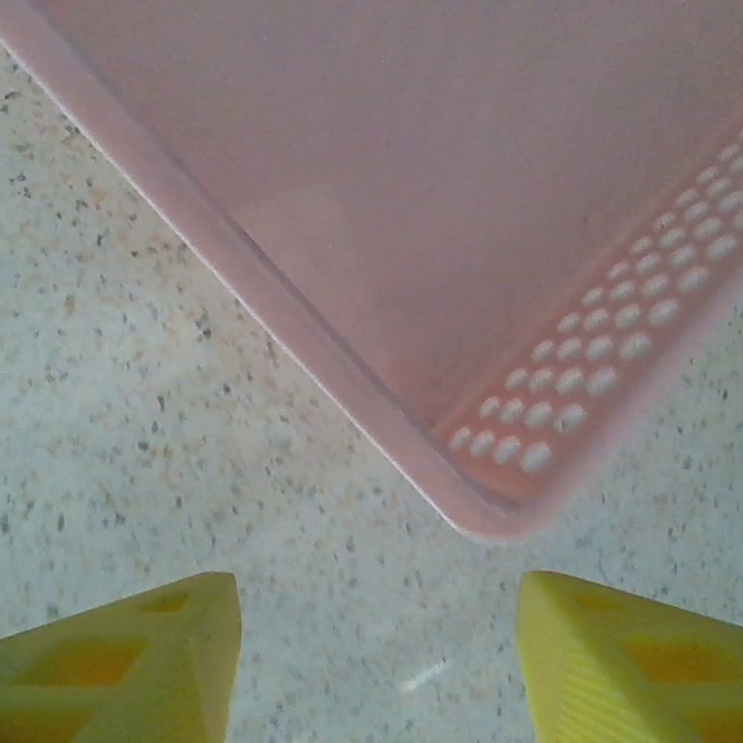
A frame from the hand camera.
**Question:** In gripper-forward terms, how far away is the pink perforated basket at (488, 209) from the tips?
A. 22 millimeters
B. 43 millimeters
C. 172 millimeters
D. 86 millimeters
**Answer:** C

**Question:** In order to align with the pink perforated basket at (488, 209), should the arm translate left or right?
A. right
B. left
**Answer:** A

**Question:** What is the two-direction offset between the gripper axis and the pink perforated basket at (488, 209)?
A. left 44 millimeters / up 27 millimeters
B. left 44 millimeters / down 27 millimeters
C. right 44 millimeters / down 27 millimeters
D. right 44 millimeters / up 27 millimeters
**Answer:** D

